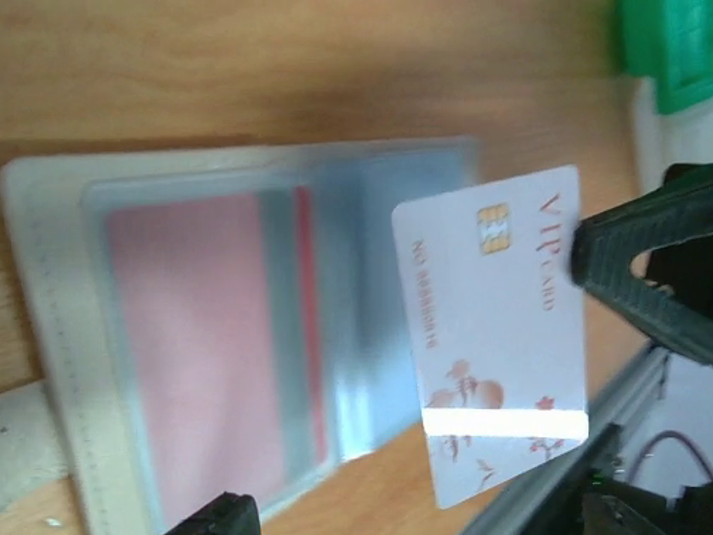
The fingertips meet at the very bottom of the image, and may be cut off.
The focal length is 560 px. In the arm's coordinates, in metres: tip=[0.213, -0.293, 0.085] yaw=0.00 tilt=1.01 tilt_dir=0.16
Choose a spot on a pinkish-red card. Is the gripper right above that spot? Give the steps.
Pinkish-red card: at (200, 347)
Going straight down, the gripper lands at: (184, 425)
Error right in the picture ≈ 0.007 m
Error up in the picture ≈ 0.017 m
Picture right, in the arm's axes = (cos(yaw), sin(yaw)) = (cos(0.00), sin(0.00)) = (1.000, 0.000)
Picture up, in the arm's axes = (-sin(yaw), cos(yaw)) = (0.000, 1.000)
Move = error right × picture right + error up × picture up = 0.007 × (1.000, 0.000) + 0.017 × (0.000, 1.000) = (0.007, 0.017) m
Goal = tip + move = (0.213, -0.293) + (0.007, 0.017) = (0.220, -0.276) m
Length of the move = √(0.007² + 0.017²) = 0.018 m
Lined up (within 0.02 m)? 0.018 < 0.02, so yes
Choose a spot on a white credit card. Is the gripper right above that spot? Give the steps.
White credit card: at (501, 333)
Going straight down, the gripper lands at: (184, 425)
Error right in the picture ≈ 0.060 m
Error up in the picture ≈ 0.015 m
Picture right, in the arm's axes = (cos(yaw), sin(yaw)) = (cos(0.00), sin(0.00)) = (1.000, 0.000)
Picture up, in the arm's axes = (-sin(yaw), cos(yaw)) = (0.000, 1.000)
Move = error right × picture right + error up × picture up = 0.060 × (1.000, 0.000) + 0.015 × (0.000, 1.000) = (0.060, 0.015) m
Goal = tip + move = (0.213, -0.293) + (0.060, 0.015) = (0.273, -0.278) m
Length of the move = √(0.060² + 0.015²) = 0.062 m
Lined up (within 0.02 m)? 0.062 ≥ 0.02, so no
